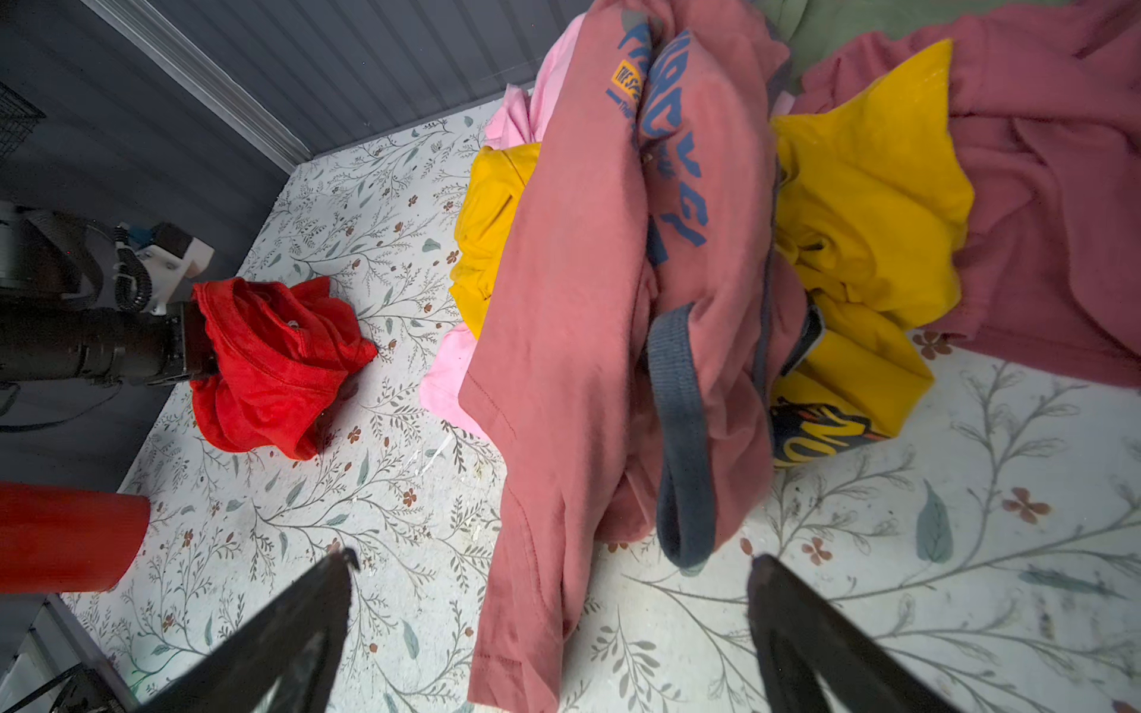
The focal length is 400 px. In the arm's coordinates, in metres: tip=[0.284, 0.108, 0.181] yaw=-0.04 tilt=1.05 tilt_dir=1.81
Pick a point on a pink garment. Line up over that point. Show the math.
Pink garment: at (1020, 60)
Going straight down, the gripper lands at: (674, 584)
Gap right in the image ≈ 0.201 m
Gap up in the image ≈ 0.191 m
Image right, in the arm's axes = (cos(yaw), sin(yaw)) = (cos(-0.04), sin(-0.04)) = (0.999, -0.040)
Image up, in the arm's axes = (-sin(yaw), cos(yaw)) = (0.040, 0.999)
Move = gap right × image right + gap up × image up = 0.201 × (0.999, -0.040) + 0.191 × (0.040, 0.999) = (0.208, 0.183) m
New position = tip + move = (0.284, 0.108) + (0.208, 0.183) = (0.492, 0.291) m
Distance to move = √(0.208² + 0.183²) = 0.277 m
Lined up already (within 0.02 m)? 0.277 ≥ 0.02, so no
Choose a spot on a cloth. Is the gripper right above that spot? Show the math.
Cloth: at (877, 196)
Going straight down, the gripper lands at: (674, 584)
Gap right in the image ≈ 0.135 m
Gap up in the image ≈ 0.152 m
Image right, in the arm's axes = (cos(yaw), sin(yaw)) = (cos(-0.04), sin(-0.04)) = (0.999, -0.040)
Image up, in the arm's axes = (-sin(yaw), cos(yaw)) = (0.040, 0.999)
Move = gap right × image right + gap up × image up = 0.135 × (0.999, -0.040) + 0.152 × (0.040, 0.999) = (0.141, 0.146) m
New position = tip + move = (0.284, 0.108) + (0.141, 0.146) = (0.425, 0.254) m
Distance to move = √(0.141² + 0.146²) = 0.203 m
Lined up (within 0.02 m)? 0.203 ≥ 0.02, so no
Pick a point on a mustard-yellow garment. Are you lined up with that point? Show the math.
Mustard-yellow garment: at (501, 169)
Going straight down, the gripper lands at: (674, 584)
Gap right in the image ≈ -0.075 m
Gap up in the image ≈ 0.270 m
Image right, in the arm's axes = (cos(yaw), sin(yaw)) = (cos(-0.04), sin(-0.04)) = (0.999, -0.040)
Image up, in the arm's axes = (-sin(yaw), cos(yaw)) = (0.040, 0.999)
Move = gap right × image right + gap up × image up = -0.075 × (0.999, -0.040) + 0.270 × (0.040, 0.999) = (-0.064, 0.273) m
New position = tip + move = (0.284, 0.108) + (-0.064, 0.273) = (0.220, 0.381) m
Distance to move = √((-0.064)² + 0.273²) = 0.280 m
Lined up (within 0.02 m)? 0.280 ≥ 0.02, so no
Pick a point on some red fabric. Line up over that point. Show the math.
Red fabric: at (290, 345)
Going straight down, the gripper lands at: (674, 584)
Gap right in the image ≈ -0.317 m
Gap up in the image ≈ 0.191 m
Image right, in the arm's axes = (cos(yaw), sin(yaw)) = (cos(-0.04), sin(-0.04)) = (0.999, -0.040)
Image up, in the arm's axes = (-sin(yaw), cos(yaw)) = (0.040, 0.999)
Move = gap right × image right + gap up × image up = -0.317 × (0.999, -0.040) + 0.191 × (0.040, 0.999) = (-0.309, 0.203) m
New position = tip + move = (0.284, 0.108) + (-0.309, 0.203) = (-0.025, 0.311) m
Distance to move = √((-0.309)² + 0.203²) = 0.370 m
Lined up already (within 0.02 m)? 0.370 ≥ 0.02, so no
